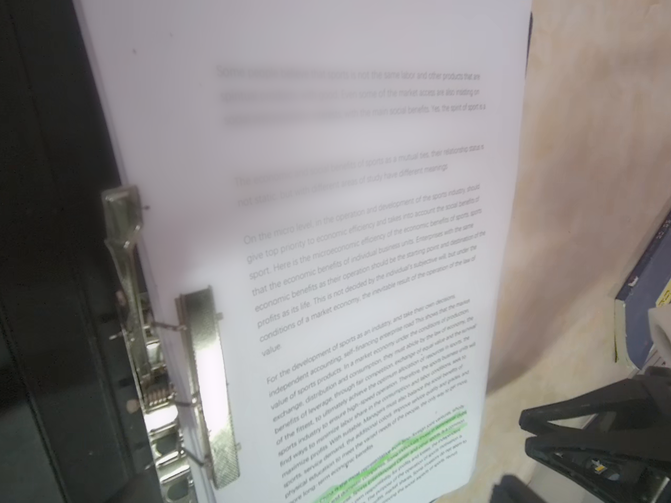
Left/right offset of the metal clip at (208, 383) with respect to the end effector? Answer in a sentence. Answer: Compared with the fingertips, the metal clip at (208, 383) sits off to the side by 0.04 m left.
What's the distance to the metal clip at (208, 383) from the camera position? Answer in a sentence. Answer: From the viewpoint of this photo, the metal clip at (208, 383) is 0.12 m away.
